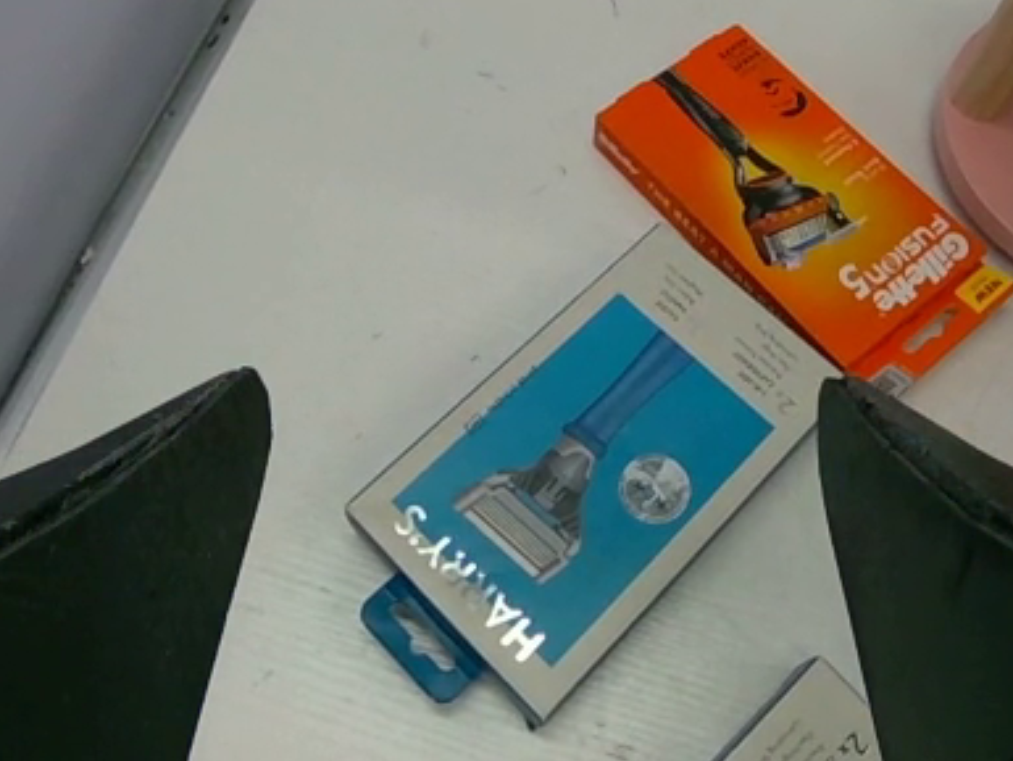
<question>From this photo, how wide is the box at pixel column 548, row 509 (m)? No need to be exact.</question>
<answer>0.11 m or so.</answer>
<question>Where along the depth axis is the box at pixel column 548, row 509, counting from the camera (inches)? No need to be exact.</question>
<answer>The box at pixel column 548, row 509 sits about 16 in away.</answer>
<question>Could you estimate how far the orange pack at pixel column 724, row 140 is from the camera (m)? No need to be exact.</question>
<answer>0.51 m or so.</answer>
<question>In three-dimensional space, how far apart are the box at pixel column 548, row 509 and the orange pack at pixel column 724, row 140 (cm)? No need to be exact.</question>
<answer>My estimate is 20 cm.</answer>
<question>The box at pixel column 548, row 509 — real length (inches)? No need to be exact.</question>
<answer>Somewhere around 8 in.</answer>
